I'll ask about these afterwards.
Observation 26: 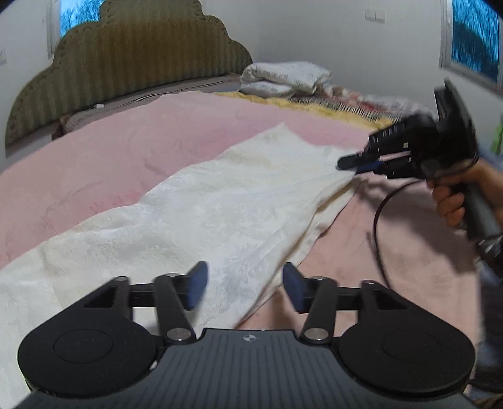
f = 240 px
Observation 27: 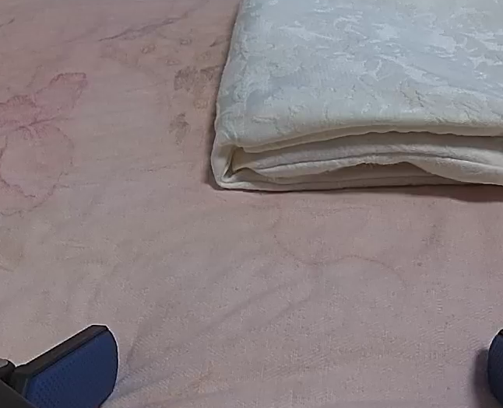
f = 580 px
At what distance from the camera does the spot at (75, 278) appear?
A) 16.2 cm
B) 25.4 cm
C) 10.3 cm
A) 16.2 cm
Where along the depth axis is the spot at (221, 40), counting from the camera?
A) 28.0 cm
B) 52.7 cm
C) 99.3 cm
A) 28.0 cm
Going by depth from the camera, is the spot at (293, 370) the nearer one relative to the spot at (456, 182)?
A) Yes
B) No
A) Yes
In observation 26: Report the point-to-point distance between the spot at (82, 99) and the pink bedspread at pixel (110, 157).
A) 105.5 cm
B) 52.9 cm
A) 105.5 cm
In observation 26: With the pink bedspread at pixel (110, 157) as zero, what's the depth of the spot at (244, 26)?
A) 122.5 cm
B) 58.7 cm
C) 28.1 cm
A) 122.5 cm
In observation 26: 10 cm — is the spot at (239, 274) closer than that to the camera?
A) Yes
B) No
B) No
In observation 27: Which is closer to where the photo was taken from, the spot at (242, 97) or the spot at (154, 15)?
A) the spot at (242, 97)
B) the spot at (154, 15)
A) the spot at (242, 97)
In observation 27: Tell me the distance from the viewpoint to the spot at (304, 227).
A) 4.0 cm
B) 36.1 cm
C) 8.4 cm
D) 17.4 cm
D) 17.4 cm
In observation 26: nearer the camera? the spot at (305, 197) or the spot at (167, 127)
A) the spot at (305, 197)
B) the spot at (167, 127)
A) the spot at (305, 197)
